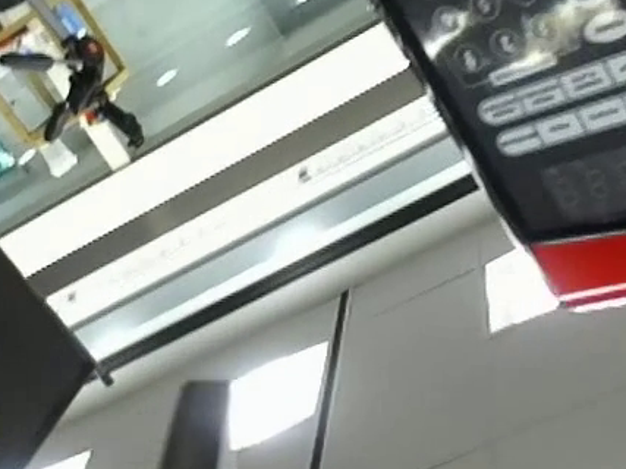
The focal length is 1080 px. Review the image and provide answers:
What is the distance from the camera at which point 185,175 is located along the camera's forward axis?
16.229 feet

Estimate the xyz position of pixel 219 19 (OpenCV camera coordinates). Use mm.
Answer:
(-428, -981, 5000)

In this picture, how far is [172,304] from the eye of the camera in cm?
497.9

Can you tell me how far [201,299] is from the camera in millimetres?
4884

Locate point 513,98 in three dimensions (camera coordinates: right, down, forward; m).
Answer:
(0.070, -0.047, 0.374)

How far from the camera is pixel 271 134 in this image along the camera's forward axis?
190.79 inches

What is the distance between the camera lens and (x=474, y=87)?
1.250ft

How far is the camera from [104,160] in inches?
199.47

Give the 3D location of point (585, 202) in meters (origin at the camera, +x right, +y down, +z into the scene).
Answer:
(0.098, -0.011, 0.386)

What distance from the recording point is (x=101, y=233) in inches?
199.50

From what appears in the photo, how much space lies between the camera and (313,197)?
4796mm

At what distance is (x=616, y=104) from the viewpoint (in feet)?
1.163
